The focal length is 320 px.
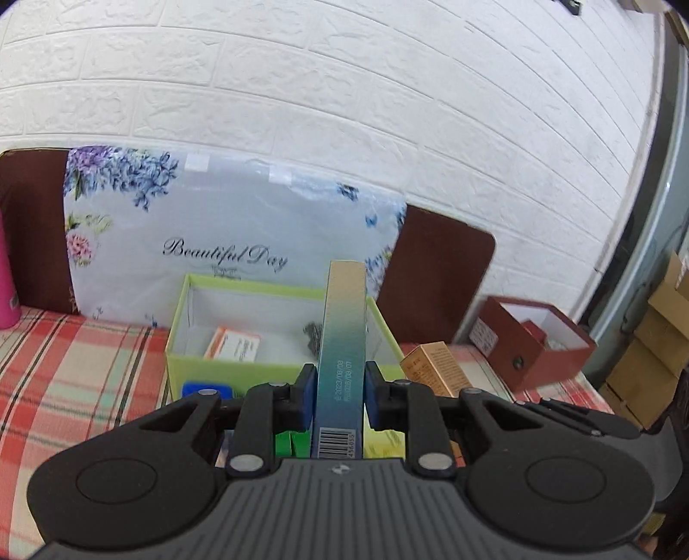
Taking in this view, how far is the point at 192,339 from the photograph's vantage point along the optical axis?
42.8cm

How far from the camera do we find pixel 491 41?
351 mm

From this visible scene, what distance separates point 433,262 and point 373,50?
34.5 cm

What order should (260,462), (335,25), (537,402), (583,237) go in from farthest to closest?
(583,237), (537,402), (335,25), (260,462)

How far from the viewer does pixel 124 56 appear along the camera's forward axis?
25.1cm

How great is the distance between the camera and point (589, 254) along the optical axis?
68.7 cm

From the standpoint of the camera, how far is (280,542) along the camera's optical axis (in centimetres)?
3.9

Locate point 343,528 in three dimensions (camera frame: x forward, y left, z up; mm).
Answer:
(43, -1, -39)

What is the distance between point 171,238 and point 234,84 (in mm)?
215

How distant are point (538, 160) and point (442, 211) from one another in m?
0.245

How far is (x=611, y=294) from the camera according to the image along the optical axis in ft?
2.852

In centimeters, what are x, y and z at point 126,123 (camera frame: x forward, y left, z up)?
(30.1, 27.4, 21.6)

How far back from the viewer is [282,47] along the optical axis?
1.019ft

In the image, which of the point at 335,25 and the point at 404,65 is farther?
the point at 404,65

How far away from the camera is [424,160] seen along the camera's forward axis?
443 mm

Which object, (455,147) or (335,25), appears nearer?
(335,25)

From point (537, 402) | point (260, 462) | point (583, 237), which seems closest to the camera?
point (260, 462)

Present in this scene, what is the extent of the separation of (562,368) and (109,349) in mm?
816

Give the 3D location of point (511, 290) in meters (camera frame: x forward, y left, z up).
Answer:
(0.650, -0.387, 0.001)

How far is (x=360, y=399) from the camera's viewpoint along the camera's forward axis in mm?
131

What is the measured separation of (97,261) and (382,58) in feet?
1.585

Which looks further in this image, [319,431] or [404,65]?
[404,65]

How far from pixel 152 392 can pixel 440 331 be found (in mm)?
511
